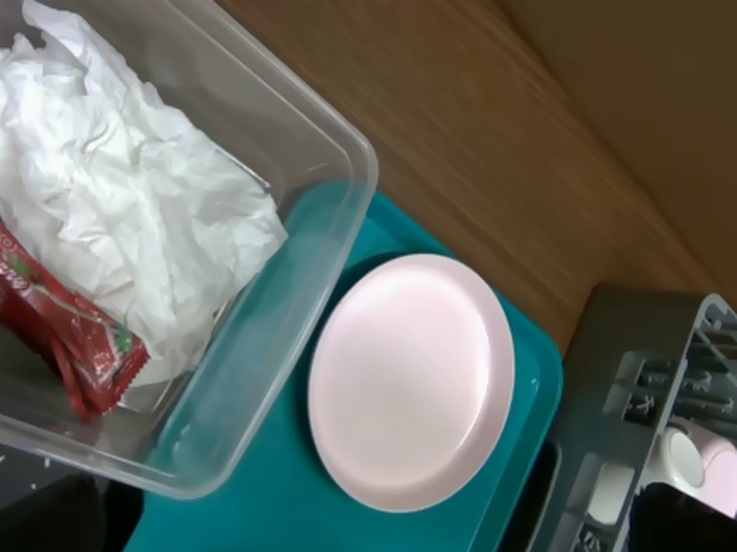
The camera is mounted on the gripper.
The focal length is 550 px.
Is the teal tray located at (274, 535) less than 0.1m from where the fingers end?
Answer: No
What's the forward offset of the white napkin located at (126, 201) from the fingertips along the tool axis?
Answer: 0.199m
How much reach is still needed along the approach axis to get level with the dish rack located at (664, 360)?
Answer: 0.318m
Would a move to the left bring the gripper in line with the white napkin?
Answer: Yes
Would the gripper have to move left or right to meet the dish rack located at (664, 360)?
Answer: Right
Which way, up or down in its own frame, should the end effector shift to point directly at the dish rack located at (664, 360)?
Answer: Down
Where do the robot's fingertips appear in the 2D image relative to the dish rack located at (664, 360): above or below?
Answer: Below
